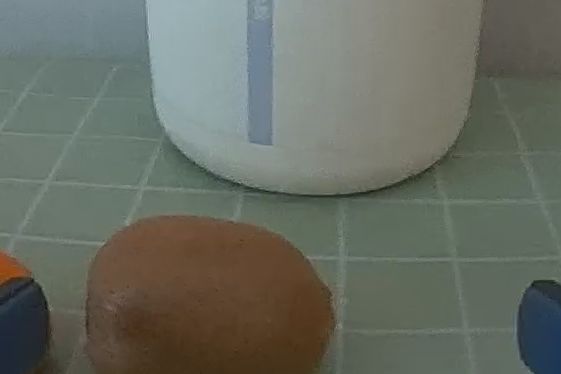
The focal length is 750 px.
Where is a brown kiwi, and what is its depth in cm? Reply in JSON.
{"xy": [207, 313], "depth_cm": 16.6}
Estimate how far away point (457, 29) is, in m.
0.26
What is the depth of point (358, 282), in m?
0.23
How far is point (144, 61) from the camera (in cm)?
37.3
